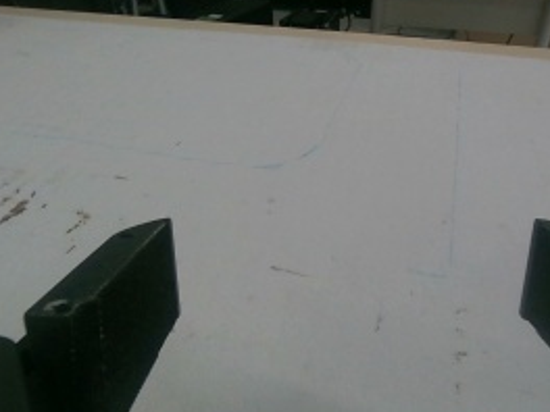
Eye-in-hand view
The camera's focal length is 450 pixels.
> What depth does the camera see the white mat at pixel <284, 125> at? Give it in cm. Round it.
27 centimeters
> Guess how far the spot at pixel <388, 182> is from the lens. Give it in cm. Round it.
22 centimeters
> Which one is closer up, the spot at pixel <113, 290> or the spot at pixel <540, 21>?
The spot at pixel <113, 290>
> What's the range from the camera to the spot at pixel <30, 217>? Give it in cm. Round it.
21 centimeters
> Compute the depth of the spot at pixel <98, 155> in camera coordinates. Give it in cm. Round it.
25 centimeters
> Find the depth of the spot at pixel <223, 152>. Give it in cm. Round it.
24 centimeters
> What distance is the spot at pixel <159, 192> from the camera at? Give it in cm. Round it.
22 centimeters
